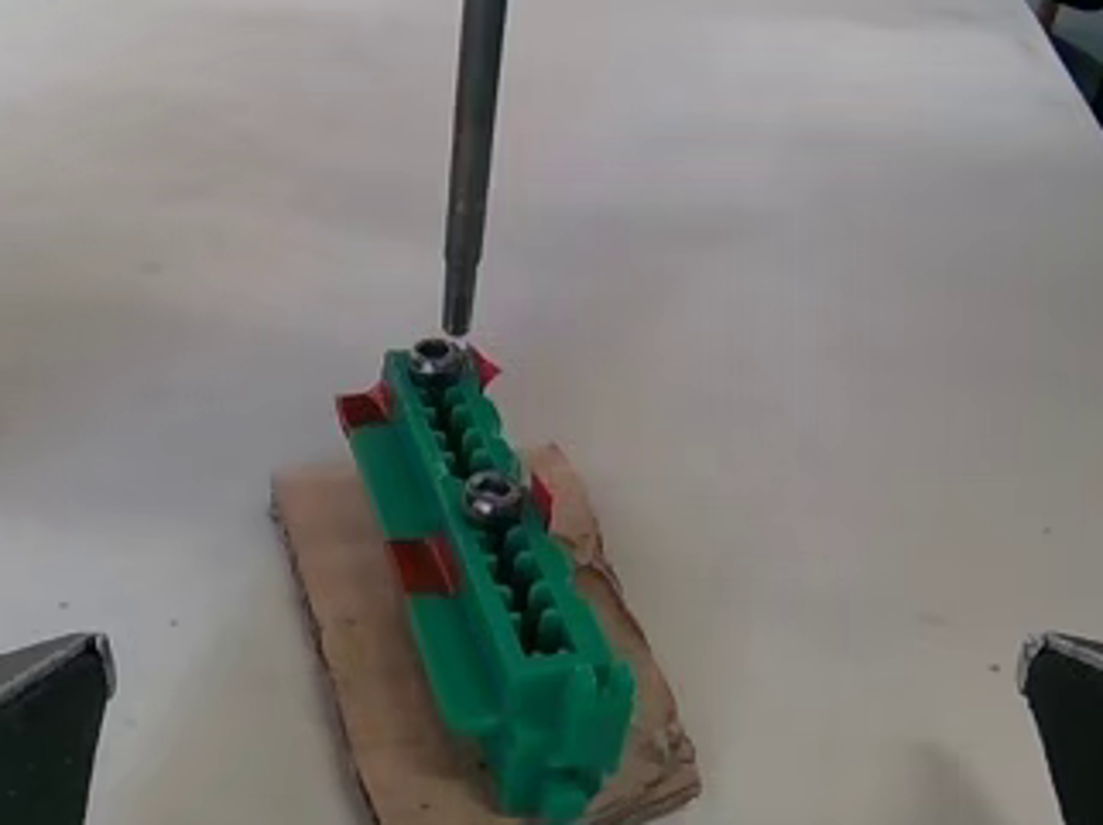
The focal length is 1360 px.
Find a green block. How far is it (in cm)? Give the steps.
Pixel: (529, 682)
Opposite edges: (413, 619), (560, 547)
Apparent size = √((560 - 413)² + (619 - 547)²) = 164 px
True size ≈ 1.3 cm
Depth = focal length × true size / apparent size = 1360 × 1.3 / 164 = 10.8 cm
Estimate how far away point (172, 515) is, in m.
0.134
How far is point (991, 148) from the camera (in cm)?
20.2
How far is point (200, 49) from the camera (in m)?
0.219
